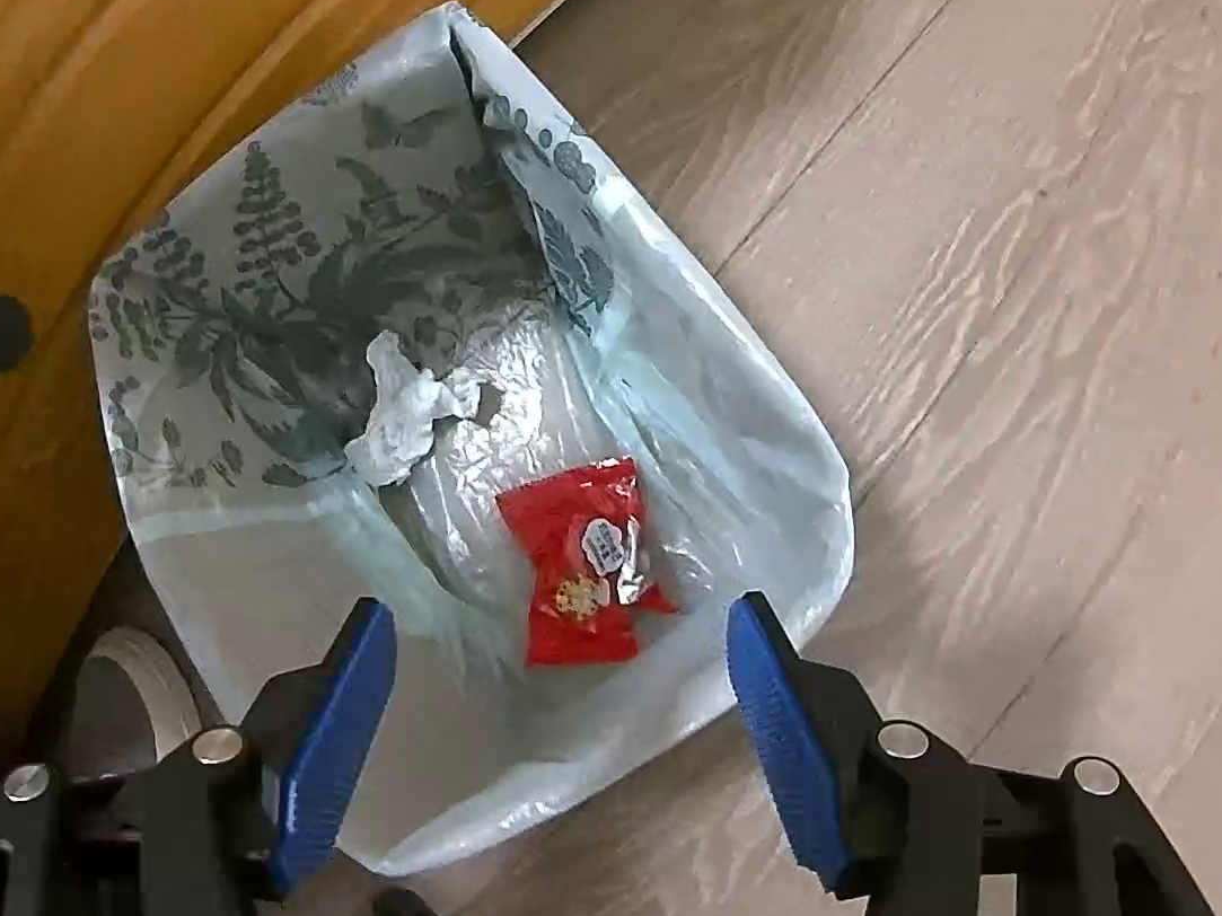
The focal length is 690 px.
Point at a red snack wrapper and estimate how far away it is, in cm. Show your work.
Location: (578, 520)
Edges: (570, 470), (604, 661)
Apparent size = sqrt((604 - 570)^2 + (661 - 470)^2) = 194 px
Physical size: about 9.6 cm
Depth = focal length * physical size / apparent size = 690 * 9.6 / 194 = 34.1 cm
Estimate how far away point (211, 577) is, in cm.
23.4
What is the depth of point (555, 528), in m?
0.340
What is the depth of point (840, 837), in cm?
6.3
